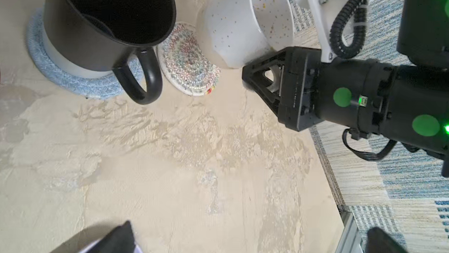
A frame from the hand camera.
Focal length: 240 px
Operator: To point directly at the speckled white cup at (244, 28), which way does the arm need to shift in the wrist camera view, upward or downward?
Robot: Direction: up.
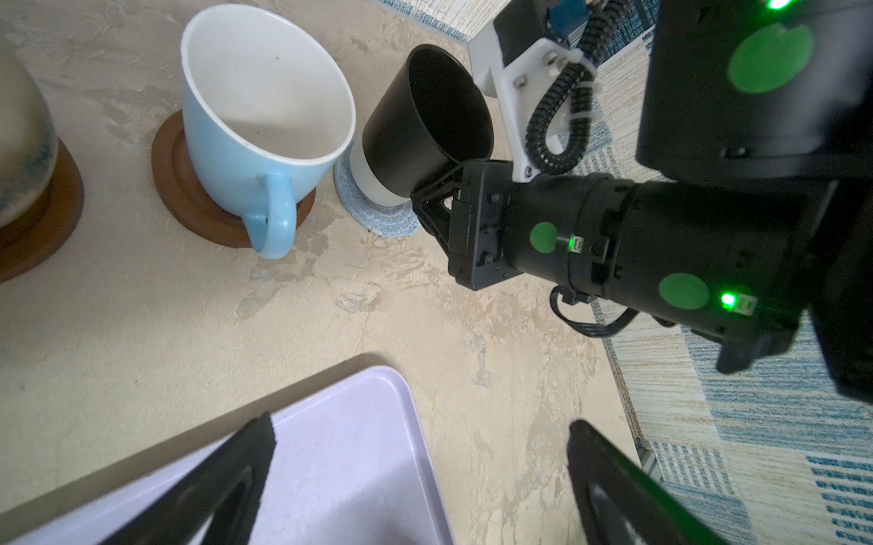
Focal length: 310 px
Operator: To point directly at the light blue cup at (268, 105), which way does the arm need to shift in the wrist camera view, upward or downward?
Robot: Direction: up.
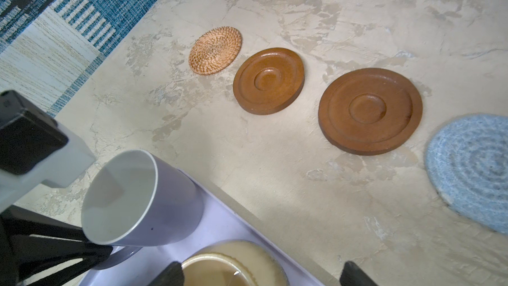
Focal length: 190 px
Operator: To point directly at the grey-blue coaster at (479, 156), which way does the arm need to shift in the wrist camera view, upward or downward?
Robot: Direction: up.
